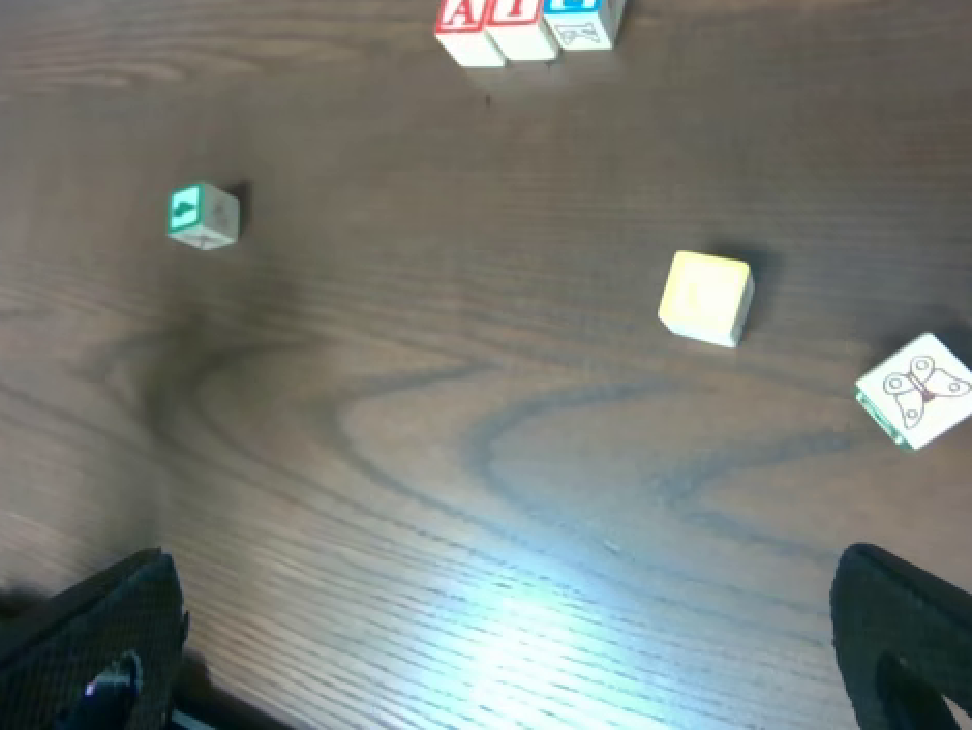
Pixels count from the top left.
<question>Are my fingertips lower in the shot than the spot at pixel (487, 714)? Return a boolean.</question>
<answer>false</answer>
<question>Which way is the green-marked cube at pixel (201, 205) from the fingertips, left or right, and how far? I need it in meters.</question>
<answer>left 0.178 m</answer>
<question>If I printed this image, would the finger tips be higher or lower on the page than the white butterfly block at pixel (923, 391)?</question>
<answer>lower</answer>
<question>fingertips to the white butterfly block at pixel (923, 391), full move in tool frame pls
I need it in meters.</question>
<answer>right 0.145 m, then down 0.035 m, then forward 0.131 m</answer>
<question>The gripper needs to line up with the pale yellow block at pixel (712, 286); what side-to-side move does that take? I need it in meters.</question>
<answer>right 0.083 m</answer>
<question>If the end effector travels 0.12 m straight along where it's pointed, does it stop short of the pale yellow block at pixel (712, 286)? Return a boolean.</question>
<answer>true</answer>
